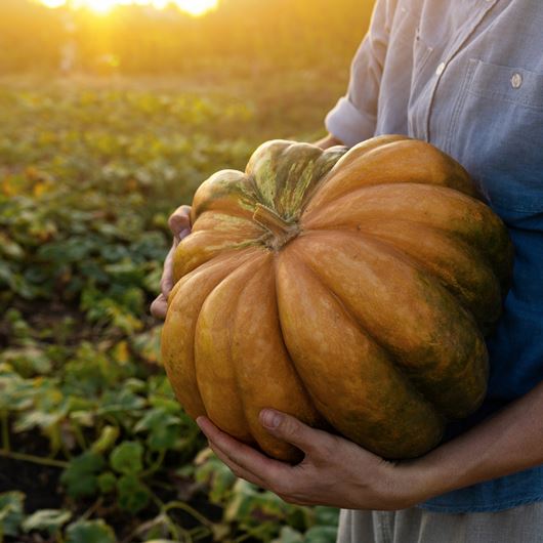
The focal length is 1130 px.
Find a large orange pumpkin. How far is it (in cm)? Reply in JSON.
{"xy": [337, 295], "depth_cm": 101.5}
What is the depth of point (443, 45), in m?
1.159
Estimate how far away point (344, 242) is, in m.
1.031
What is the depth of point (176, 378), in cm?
109.6
